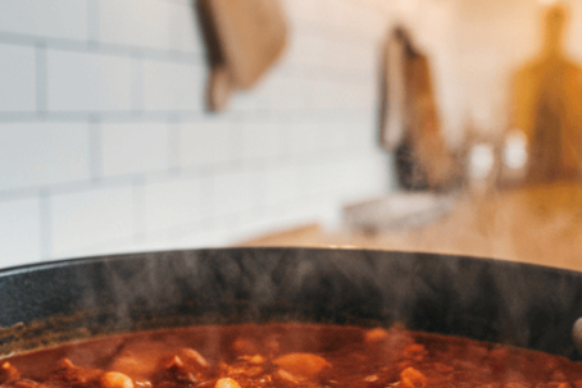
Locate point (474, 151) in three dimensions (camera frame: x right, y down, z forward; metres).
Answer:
(0.76, -0.17, 3.29)

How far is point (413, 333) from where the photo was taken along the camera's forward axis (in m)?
1.01

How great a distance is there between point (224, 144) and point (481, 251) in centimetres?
65

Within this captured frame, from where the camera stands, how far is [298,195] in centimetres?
229

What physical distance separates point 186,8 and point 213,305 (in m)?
0.89

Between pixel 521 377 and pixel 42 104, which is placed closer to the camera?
pixel 521 377

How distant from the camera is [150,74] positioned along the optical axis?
1592 millimetres

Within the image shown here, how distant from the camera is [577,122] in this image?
11.9ft

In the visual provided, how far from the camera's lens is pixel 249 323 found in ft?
3.35

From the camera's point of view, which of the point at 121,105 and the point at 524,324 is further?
the point at 121,105

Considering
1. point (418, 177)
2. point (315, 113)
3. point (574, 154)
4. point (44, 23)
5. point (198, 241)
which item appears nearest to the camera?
point (44, 23)

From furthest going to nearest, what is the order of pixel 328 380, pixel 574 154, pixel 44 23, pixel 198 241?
pixel 574 154, pixel 198 241, pixel 44 23, pixel 328 380

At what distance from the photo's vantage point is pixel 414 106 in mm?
3015

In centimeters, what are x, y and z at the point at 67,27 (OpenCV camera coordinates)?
(-39, -29, 137)

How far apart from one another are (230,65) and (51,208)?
2.01 ft

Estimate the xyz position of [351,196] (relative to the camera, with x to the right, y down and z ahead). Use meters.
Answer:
(0.20, 0.01, 2.66)

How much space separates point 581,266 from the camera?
1528 mm

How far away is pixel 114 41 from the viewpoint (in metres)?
1.48

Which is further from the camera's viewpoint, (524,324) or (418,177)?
(418,177)

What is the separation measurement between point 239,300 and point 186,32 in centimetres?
86

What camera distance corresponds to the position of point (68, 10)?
137cm

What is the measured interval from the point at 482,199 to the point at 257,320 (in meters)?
1.92

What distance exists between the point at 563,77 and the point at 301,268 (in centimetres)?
294
